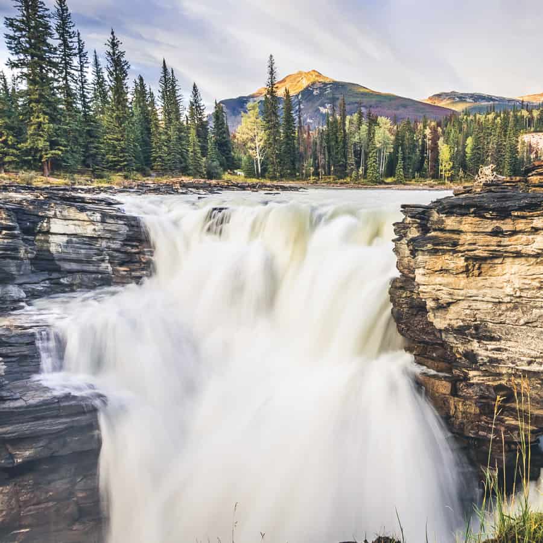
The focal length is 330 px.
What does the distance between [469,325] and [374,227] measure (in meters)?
5.31

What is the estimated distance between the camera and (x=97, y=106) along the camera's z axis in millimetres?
38719

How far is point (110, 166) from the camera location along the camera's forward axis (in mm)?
30578

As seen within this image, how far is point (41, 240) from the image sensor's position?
9211 mm

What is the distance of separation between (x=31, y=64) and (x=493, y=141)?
211ft

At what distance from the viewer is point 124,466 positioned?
5.66 metres

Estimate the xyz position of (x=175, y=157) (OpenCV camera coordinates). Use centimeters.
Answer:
(-1006, -1203, 3447)

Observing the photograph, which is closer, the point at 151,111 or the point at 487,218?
the point at 487,218

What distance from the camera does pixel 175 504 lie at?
5500 mm

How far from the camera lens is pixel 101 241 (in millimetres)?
10008

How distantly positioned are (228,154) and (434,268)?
43.7m

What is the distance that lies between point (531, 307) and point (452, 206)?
201 centimetres

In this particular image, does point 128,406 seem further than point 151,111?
No

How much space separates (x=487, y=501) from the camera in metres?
5.38

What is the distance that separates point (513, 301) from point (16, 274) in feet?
36.5

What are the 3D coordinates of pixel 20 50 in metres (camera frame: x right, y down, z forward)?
(-17.99, -15.87, 23.50)

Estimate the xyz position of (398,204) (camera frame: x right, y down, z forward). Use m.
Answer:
(5.36, -2.84, 13.82)

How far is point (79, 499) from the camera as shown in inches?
203

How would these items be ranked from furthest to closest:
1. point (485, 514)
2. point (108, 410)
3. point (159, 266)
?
point (159, 266), point (108, 410), point (485, 514)

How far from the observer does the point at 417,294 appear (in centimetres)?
646

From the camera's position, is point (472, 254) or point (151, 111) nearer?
point (472, 254)

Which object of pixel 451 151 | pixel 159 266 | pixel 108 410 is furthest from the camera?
pixel 451 151

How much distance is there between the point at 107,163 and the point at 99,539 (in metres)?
31.3
